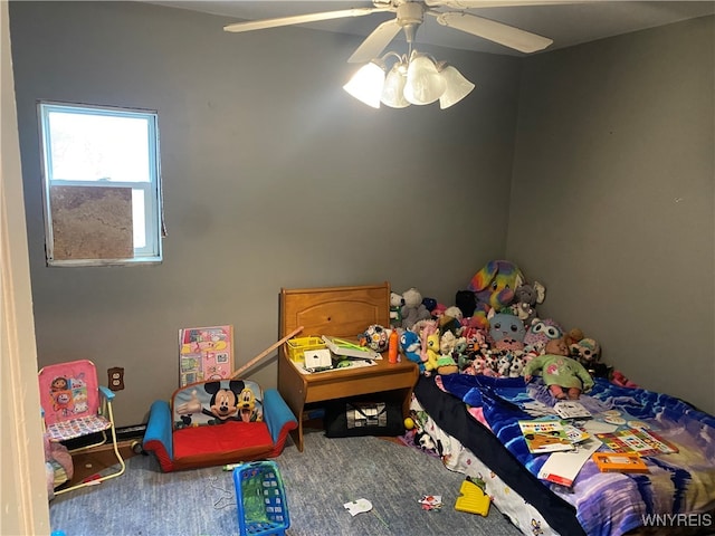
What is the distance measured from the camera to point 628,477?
2033 mm

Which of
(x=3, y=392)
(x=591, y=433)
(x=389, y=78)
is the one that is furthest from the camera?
(x=591, y=433)

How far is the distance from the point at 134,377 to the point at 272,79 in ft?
6.26

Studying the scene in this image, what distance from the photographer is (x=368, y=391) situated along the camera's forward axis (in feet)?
9.77

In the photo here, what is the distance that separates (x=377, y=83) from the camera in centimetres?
191

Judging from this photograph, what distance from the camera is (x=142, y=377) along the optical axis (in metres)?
2.92

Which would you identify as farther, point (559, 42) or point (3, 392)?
point (559, 42)

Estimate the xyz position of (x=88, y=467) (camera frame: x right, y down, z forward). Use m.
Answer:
(-1.43, 1.06, 2.68)

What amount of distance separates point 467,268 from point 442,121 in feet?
3.59

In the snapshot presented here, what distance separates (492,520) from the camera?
7.83 feet

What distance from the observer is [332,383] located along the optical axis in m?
2.88

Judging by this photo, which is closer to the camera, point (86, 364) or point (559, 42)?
point (86, 364)

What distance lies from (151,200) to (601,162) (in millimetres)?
2726

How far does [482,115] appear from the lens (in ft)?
11.8

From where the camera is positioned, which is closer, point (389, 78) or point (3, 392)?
point (3, 392)

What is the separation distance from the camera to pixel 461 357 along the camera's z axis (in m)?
3.14

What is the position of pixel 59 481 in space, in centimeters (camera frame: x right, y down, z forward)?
(-145, 104, 245)

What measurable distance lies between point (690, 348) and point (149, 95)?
3.20m

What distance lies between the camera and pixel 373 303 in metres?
3.40

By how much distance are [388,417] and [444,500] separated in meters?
0.69

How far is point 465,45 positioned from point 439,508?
2.78 m

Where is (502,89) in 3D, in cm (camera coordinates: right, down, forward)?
(105, -129, 363)

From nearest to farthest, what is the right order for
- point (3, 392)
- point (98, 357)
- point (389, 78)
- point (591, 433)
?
1. point (3, 392)
2. point (389, 78)
3. point (591, 433)
4. point (98, 357)
